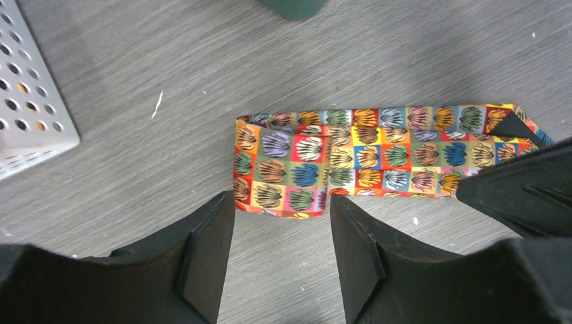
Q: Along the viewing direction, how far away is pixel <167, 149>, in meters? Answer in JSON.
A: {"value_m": 0.250}
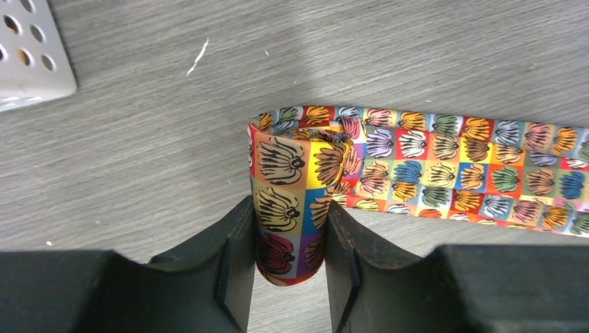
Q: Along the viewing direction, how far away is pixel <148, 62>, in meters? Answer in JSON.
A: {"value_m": 0.182}
